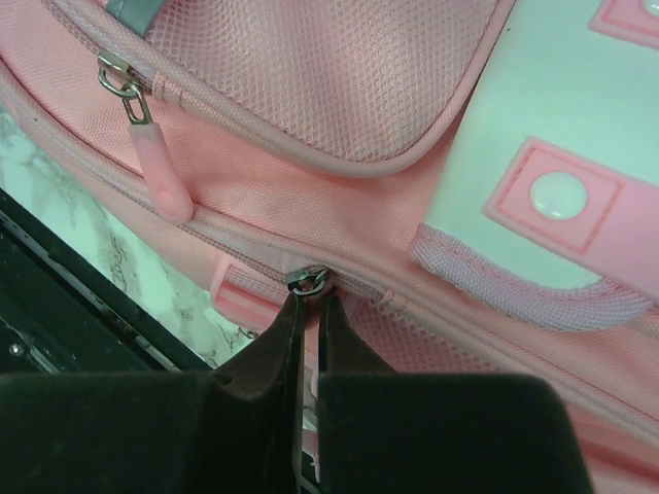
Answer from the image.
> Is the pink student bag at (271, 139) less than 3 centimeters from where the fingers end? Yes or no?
no
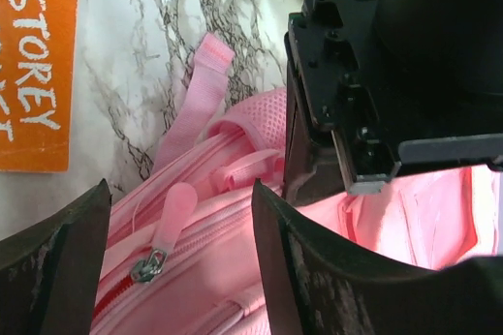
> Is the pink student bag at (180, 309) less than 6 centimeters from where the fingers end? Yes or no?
yes
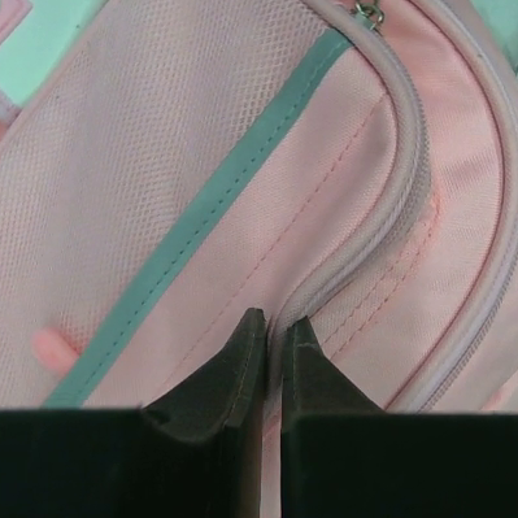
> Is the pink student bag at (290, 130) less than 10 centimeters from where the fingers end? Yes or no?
yes
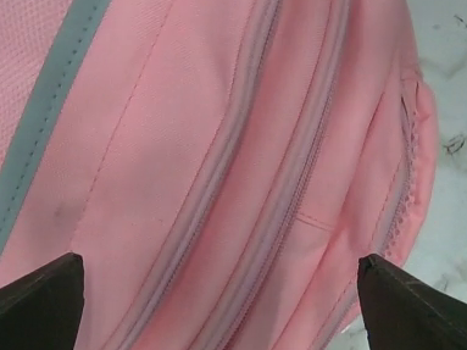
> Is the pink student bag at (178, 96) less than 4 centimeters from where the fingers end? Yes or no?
no
